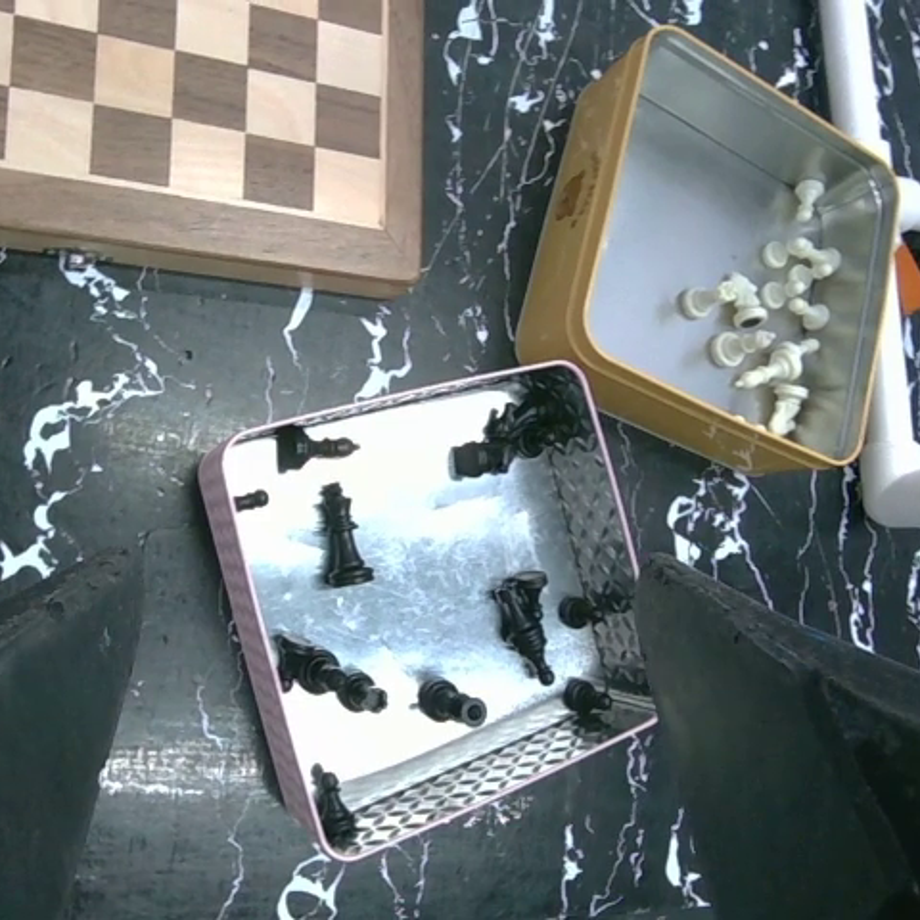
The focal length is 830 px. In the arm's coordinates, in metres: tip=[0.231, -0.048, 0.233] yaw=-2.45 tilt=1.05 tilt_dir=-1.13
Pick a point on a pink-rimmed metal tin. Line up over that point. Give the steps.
Pink-rimmed metal tin: at (451, 531)
Where the gripper would land: (184, 569)
Offset right in the image ≈ 0.123 m
Offset up in the image ≈ 0.018 m
Image right, in the arm's axes = (cos(yaw), sin(yaw)) = (cos(-2.45), sin(-2.45)) = (-0.770, -0.638)
Image up, in the arm's axes = (-sin(yaw), cos(yaw)) = (0.638, -0.770)
Move = offset right * image right + offset up * image up = 0.123 * (-0.770, -0.638) + 0.018 * (0.638, -0.770) = (-0.083, -0.092) m
Goal = tip + move = (0.231, -0.048) + (-0.083, -0.092) = (0.148, -0.140) m
Distance to move = sqrt((-0.083)^2 + (-0.092)^2) = 0.124 m
Lined up to begin with (within 0.02 m)? 0.124 >= 0.02, so no
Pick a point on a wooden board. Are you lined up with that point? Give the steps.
Wooden board: at (158, 133)
Where the gripper would land: (184, 569)
Offset right in the image ≈ -0.022 m
Offset up in the image ≈ 0.176 m
Image right, in the arm's axes = (cos(yaw), sin(yaw)) = (cos(-2.45), sin(-2.45)) = (-0.770, -0.638)
Image up, in the arm's axes = (-sin(yaw), cos(yaw)) = (0.638, -0.770)
Move = offset right * image right + offset up * image up = -0.022 * (-0.770, -0.638) + 0.176 * (0.638, -0.770) = (0.129, -0.121) m
Goal = tip + move = (0.231, -0.048) + (0.129, -0.121) = (0.360, -0.169) m
Distance to move = sqrt(0.129^2 + (-0.121)^2) = 0.177 m
Lined up (within 0.02 m)? 0.177 >= 0.02, so no
